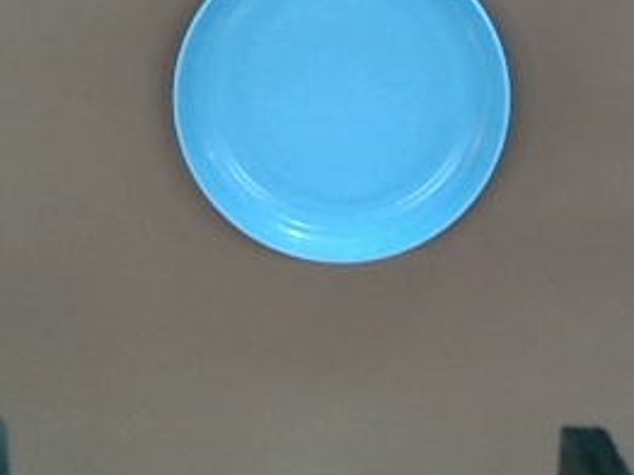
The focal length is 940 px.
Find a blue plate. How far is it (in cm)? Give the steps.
Position in the image: (339, 66)
Edge pixels: (175, 99), (509, 99)
Size in pixels = 509 − 175 = 334 px
True size ≈ 20.1 cm
Distance = focal length × true size / size in pixels = 940 × 20.1 / 334 = 56.6 cm
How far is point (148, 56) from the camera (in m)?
0.577
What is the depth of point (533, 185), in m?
0.596
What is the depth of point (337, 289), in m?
0.610
